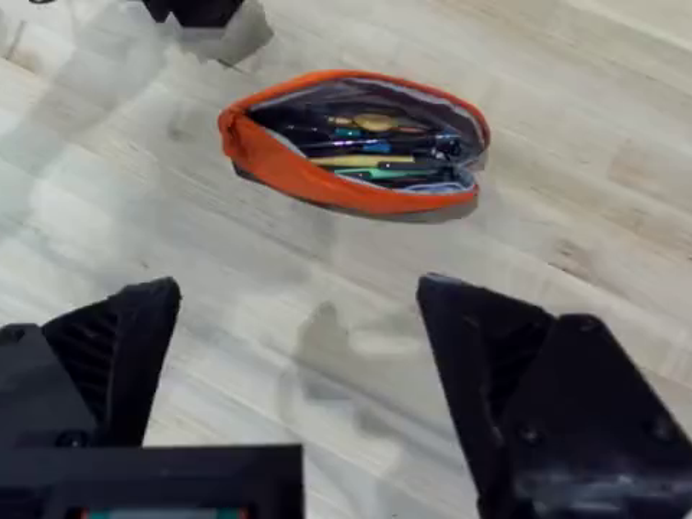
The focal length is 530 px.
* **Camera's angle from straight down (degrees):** 4
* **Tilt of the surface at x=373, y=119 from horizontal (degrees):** 16
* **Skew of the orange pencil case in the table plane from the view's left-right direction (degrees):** 13
